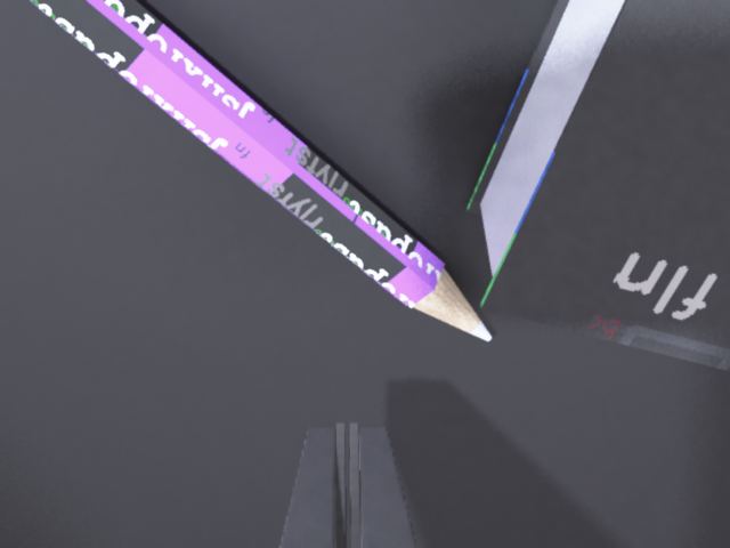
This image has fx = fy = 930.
**Quick one: depth of point (530,509)?**
19.4 centimeters.

**Which one is farther, camera-wise: the pencil at (262,151) or point (510,371)?**
Point (510,371).

**Is point (453,536) nearer to the point the photo was taken from than point (226,94)? Return a boolean.**
False

